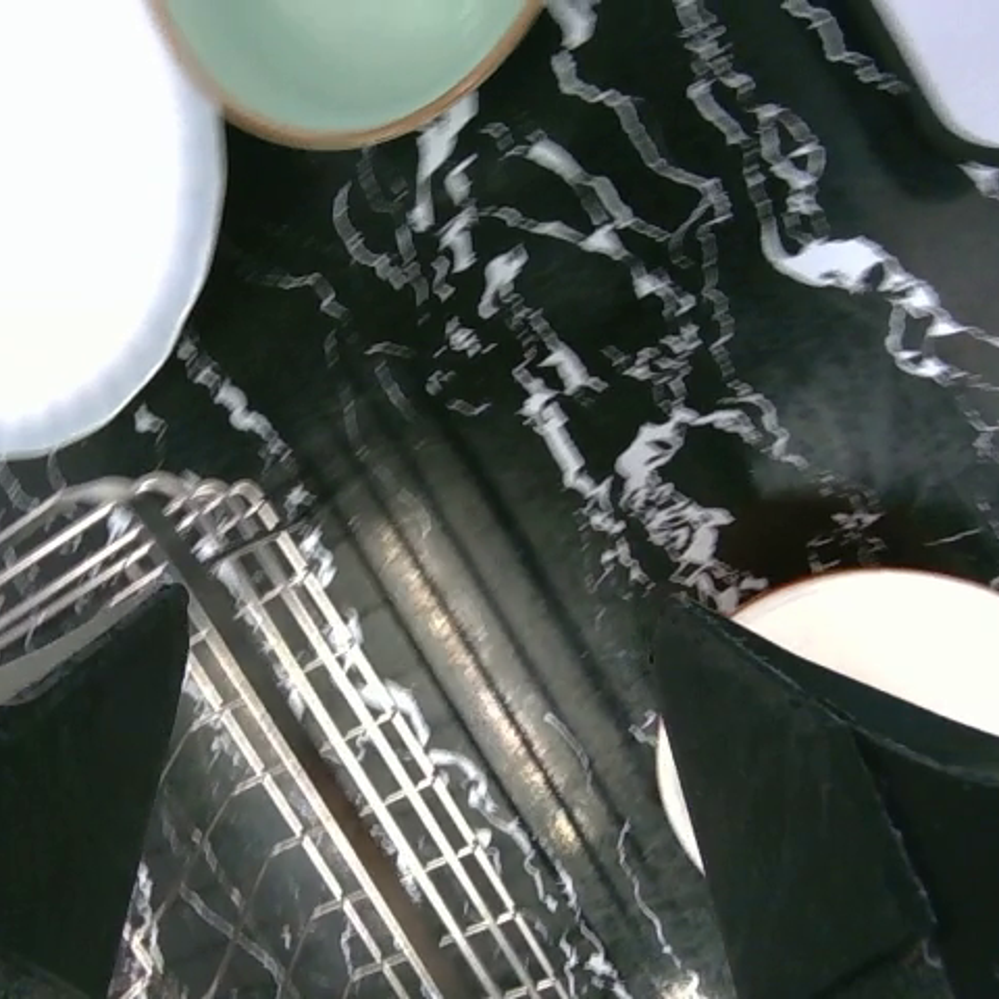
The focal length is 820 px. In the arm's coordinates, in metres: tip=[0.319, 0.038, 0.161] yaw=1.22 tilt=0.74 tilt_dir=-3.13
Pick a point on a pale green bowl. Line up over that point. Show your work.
Pale green bowl: pixel (319, 73)
Spot straight below the gripper: (548, 487)
Offset right in the image ≈ -0.068 m
Offset up in the image ≈ 0.133 m
Image right, in the arm's axes = (cos(yaw), sin(yaw)) = (cos(1.22), sin(1.22)) = (0.344, 0.939)
Image up, in the arm's axes = (-sin(yaw), cos(yaw)) = (-0.939, 0.344)
Move = offset right · image right + offset up · image up = -0.068 · (0.344, 0.939) + 0.133 · (-0.939, 0.344) = (-0.148, -0.018) m
New position = tip + move = (0.319, 0.038) + (-0.148, -0.018) = (0.171, 0.020) m
Distance to move = √((-0.148)² + (-0.018)²) = 0.149 m
Already lined up (within 0.02 m)? 0.149 ≥ 0.02, so no
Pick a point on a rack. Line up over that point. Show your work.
Rack: pixel (319, 864)
Spot straight below the gripper: (548, 487)
Offset right in the image ≈ -0.096 m
Offset up in the image ≈ -0.171 m
Image right, in the arm's axes = (cos(yaw), sin(yaw)) = (cos(1.22), sin(1.22)) = (0.344, 0.939)
Image up, in the arm's axes = (-sin(yaw), cos(yaw)) = (-0.939, 0.344)
Move = offset right · image right + offset up · image up = -0.096 · (0.344, 0.939) + (-0.171) · (-0.939, 0.344) = (0.128, -0.149) m
New position = tip + move = (0.319, 0.038) + (0.128, -0.149) = (0.447, -0.111) m
Distance to move = √(0.128² + (-0.149)²) = 0.196 m
Already lined up (within 0.02 m)? 0.196 ≥ 0.02, so no
